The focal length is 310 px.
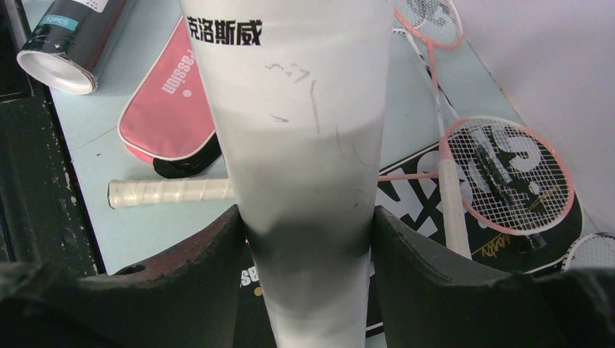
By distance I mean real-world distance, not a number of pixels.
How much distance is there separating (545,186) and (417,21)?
1.213ft

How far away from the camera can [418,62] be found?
0.564 m

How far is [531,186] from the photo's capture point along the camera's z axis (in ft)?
1.645

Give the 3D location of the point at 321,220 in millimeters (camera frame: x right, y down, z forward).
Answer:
(4, 16, 108)

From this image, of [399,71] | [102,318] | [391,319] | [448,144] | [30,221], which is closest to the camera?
[102,318]

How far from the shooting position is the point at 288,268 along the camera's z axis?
0.125 m

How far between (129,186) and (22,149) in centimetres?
12.2

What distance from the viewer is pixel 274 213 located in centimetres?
10.7

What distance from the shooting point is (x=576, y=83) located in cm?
52.6

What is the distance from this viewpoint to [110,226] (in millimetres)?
325

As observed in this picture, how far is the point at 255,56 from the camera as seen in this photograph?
7.6 centimetres

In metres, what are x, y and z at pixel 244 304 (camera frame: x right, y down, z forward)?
(-0.067, 0.133, 0.317)

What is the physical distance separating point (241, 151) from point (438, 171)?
39.0cm

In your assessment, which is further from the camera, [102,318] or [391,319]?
[391,319]

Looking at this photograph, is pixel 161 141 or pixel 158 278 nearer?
pixel 158 278

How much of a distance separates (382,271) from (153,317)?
8.7 cm

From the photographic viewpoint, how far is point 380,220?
0.125 metres
